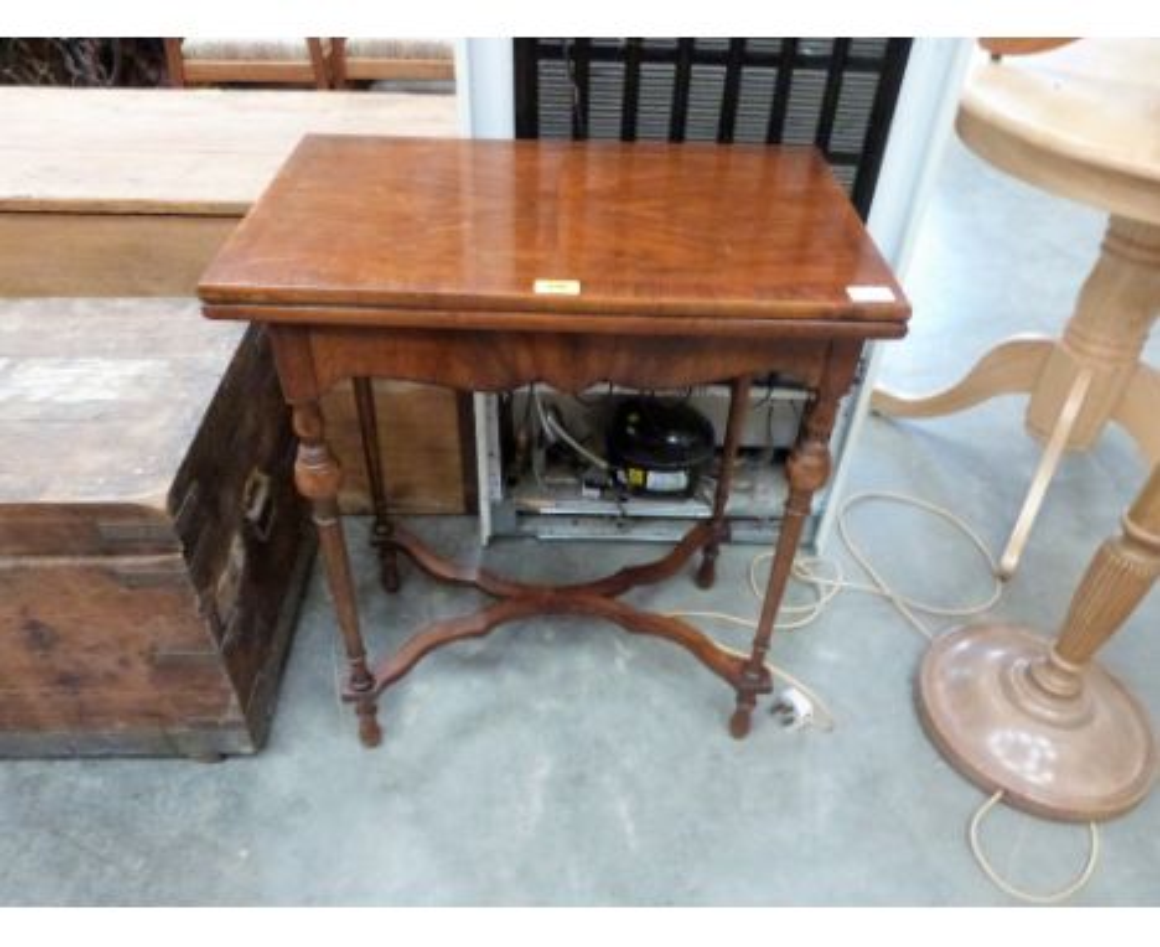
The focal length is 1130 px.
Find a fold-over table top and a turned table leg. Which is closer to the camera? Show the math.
Fold-over table top: at (553, 236), depth: about 115.0 cm
Turned table leg: at (789, 539), depth: about 129.3 cm
Depths: 115.0 < 129.3
Answer: fold-over table top
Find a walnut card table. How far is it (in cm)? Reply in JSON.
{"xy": [556, 321], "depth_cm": 105.8}
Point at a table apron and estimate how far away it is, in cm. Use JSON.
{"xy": [536, 360], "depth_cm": 112.3}
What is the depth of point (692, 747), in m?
1.515
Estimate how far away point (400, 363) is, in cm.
112.3
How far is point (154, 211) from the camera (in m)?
1.525
